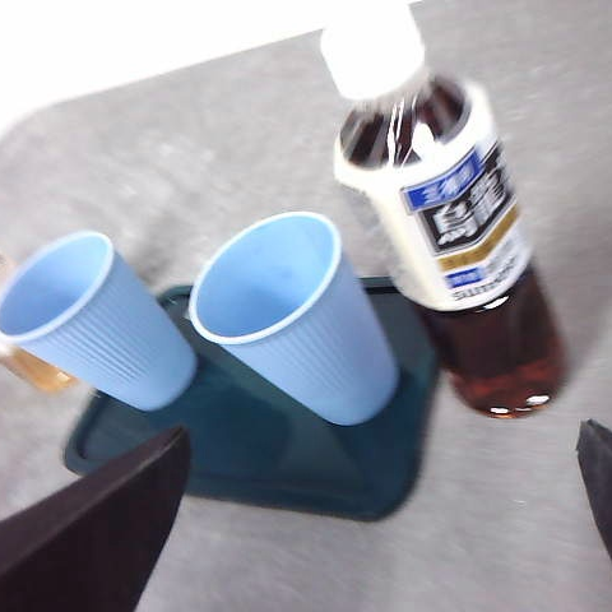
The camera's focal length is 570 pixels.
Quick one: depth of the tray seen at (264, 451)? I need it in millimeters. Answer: 343 millimeters
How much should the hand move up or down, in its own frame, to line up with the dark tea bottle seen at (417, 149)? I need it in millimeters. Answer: Up: 52 millimeters
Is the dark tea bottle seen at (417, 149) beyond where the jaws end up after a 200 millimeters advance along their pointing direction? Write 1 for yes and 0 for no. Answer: 0
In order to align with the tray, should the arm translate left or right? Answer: Left
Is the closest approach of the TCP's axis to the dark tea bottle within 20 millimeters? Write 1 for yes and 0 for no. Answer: 0
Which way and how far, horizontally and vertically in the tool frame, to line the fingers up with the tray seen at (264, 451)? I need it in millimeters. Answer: Left: 71 millimeters, down: 134 millimeters
